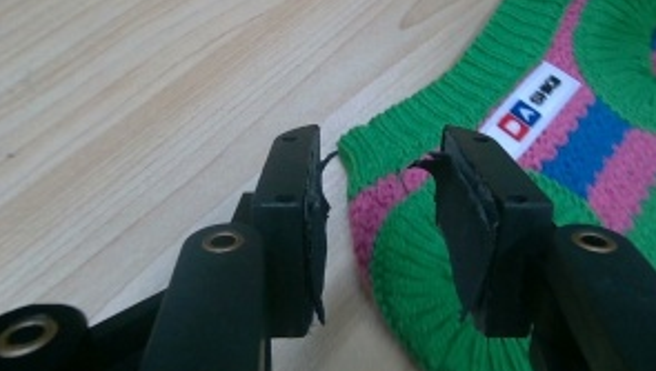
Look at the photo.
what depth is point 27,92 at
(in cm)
16.3 centimeters.
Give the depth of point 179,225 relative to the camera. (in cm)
14.3 centimeters.
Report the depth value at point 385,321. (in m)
0.129 meters.
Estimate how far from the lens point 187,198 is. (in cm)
14.7 centimeters.
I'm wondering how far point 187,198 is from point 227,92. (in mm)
40 millimeters.
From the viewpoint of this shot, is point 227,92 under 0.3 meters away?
Yes.
